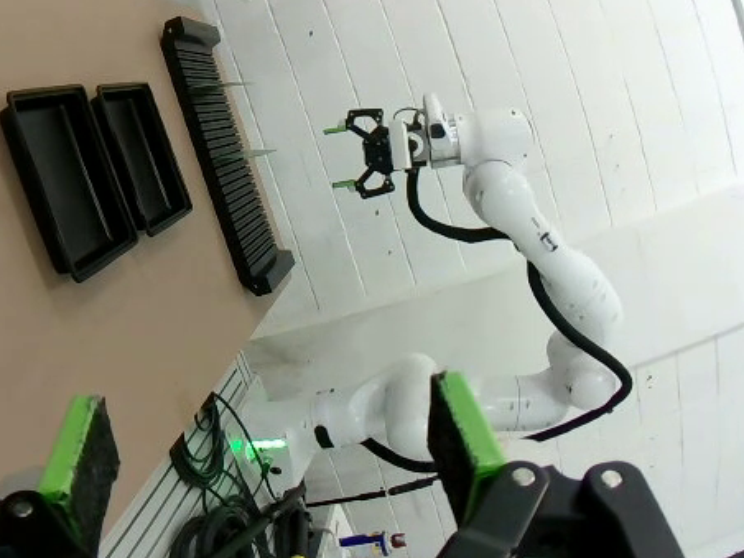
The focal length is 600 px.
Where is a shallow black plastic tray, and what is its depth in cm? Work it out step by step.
Location: (71, 188)
Edge pixels: (36, 89), (101, 268)
Size in the image = sqrt((101 - 36)^2 + (268 - 89)^2) = 190 px
Physical size: about 19.2 cm
Distance = focal length * physical size / size in the image = 600 * 19.2 / 190 = 60.6 cm
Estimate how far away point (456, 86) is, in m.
2.01
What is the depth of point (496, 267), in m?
2.06
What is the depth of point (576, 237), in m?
1.98
